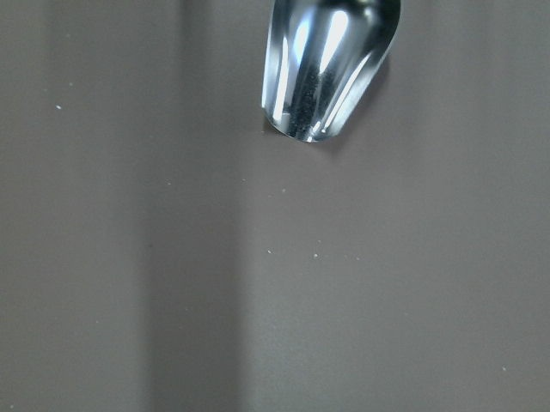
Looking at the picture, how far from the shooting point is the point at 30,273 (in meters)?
0.36

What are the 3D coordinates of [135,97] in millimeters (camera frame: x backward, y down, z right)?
(-350, -95, -124)

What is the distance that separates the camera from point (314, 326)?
1.159 feet

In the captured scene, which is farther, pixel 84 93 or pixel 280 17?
pixel 84 93

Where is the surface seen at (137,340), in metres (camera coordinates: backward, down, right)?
(-0.360, 0.123, -0.125)

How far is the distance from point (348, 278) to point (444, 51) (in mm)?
211

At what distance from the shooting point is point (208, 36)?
13.56 inches

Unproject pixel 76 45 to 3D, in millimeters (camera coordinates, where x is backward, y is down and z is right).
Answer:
(-350, -140, -176)

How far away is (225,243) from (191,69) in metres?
0.15

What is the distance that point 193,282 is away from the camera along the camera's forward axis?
35.6 cm

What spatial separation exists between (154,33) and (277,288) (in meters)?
0.25

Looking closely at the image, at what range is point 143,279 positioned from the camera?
0.36m

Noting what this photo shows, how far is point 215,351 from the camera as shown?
0.36 meters

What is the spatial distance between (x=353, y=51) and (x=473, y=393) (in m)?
0.31

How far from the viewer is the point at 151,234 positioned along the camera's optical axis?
0.35 m

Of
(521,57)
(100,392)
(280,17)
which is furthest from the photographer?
(100,392)

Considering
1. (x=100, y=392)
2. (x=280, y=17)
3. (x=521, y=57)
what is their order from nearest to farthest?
(x=280, y=17)
(x=521, y=57)
(x=100, y=392)

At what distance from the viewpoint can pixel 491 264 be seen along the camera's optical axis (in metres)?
0.34

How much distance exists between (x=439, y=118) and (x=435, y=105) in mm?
12

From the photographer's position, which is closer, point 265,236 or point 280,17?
point 280,17

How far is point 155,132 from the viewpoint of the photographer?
35.1 cm

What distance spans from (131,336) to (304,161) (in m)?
0.22
